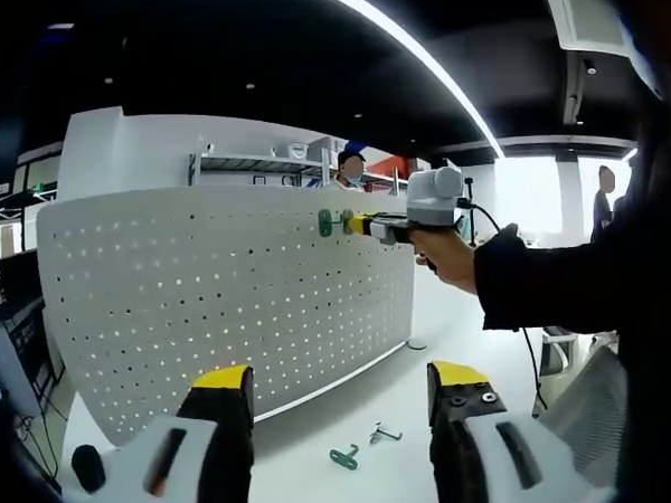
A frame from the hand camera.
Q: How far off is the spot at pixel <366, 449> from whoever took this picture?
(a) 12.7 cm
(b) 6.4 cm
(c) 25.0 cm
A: c
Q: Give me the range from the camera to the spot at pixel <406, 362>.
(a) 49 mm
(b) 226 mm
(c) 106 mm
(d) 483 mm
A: d
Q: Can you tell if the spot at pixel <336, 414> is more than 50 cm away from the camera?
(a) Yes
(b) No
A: b
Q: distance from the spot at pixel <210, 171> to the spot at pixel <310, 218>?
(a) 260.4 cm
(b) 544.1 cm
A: a
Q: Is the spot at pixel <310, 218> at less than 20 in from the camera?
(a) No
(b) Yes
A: b
